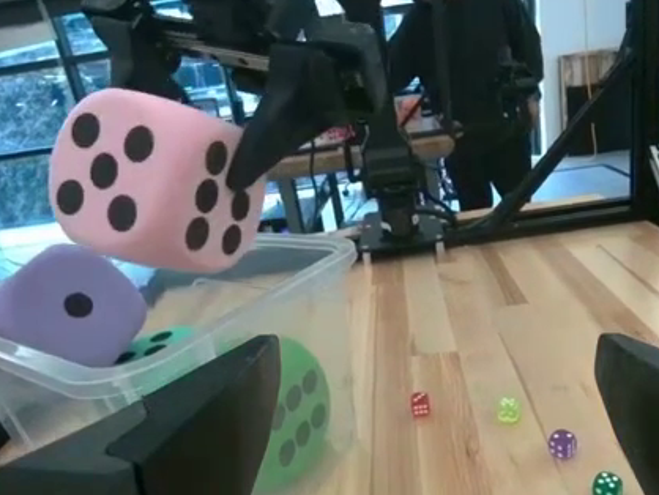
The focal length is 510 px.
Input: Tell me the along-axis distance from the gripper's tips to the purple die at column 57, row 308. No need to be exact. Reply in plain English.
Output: About 181 millimetres, forward only.
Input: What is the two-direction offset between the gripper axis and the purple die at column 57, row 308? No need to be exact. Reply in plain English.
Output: You'd move 217 millimetres left and 72 millimetres down.
